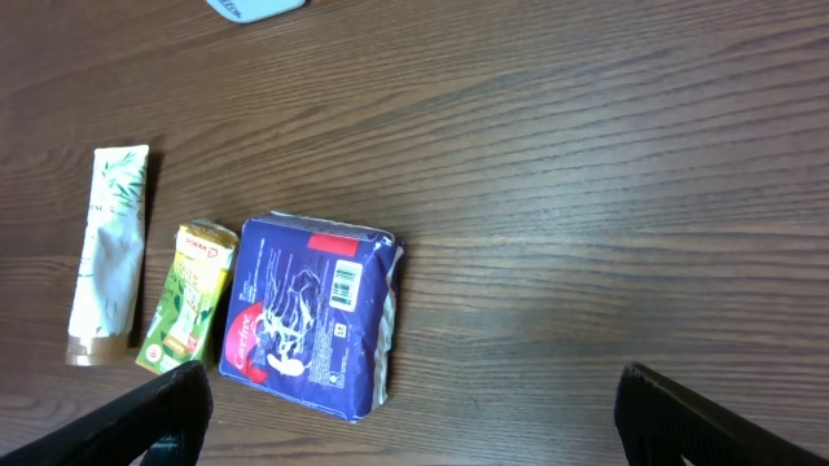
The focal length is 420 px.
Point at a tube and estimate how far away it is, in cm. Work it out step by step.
Location: (113, 238)
Edges: (94, 364), (127, 148)
Span in the image = sqrt((127 - 94)^2 + (364 - 148)^2) = 219 px
True span: about 21.3 cm
Depth = focal length * true span / span in the image = 420 * 21.3 / 219 = 40.8 cm
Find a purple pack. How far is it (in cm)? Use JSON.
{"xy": [308, 328], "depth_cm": 29.0}
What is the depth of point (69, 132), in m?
0.479
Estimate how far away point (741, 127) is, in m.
0.260
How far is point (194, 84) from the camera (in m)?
0.417
